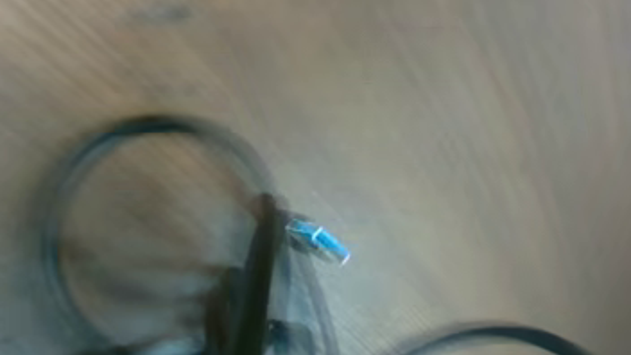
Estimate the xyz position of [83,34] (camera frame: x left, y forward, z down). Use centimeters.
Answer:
(6.9, 16.8, -4.2)

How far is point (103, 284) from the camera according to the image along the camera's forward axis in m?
0.202

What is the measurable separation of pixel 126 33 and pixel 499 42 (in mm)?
190

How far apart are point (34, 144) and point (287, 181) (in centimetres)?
10.5

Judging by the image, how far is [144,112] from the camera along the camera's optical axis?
0.189m

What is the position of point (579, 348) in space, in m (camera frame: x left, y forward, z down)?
(-0.233, 0.544, 0.154)

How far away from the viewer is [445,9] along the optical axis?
266 millimetres

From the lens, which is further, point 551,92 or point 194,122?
point 551,92

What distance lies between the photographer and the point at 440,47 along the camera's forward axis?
0.893ft

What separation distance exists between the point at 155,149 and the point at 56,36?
5.0cm

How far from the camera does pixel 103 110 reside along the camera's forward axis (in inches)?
7.07

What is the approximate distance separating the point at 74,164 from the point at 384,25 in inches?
5.33

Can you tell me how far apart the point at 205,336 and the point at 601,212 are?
33.1cm

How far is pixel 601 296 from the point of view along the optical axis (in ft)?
1.724

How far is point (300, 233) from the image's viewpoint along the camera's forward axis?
259mm

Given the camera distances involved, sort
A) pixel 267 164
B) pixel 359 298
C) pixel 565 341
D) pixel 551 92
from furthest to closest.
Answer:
pixel 565 341, pixel 551 92, pixel 359 298, pixel 267 164

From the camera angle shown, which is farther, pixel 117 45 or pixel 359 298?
pixel 359 298

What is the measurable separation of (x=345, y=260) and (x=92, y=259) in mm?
130

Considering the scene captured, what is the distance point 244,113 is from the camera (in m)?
0.216

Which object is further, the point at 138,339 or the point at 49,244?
the point at 138,339

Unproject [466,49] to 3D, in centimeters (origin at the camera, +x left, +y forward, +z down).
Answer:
(-6.8, 28.5, -5.8)

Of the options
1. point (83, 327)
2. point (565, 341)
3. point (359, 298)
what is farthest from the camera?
point (565, 341)

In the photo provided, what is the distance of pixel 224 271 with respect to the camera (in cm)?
23.8
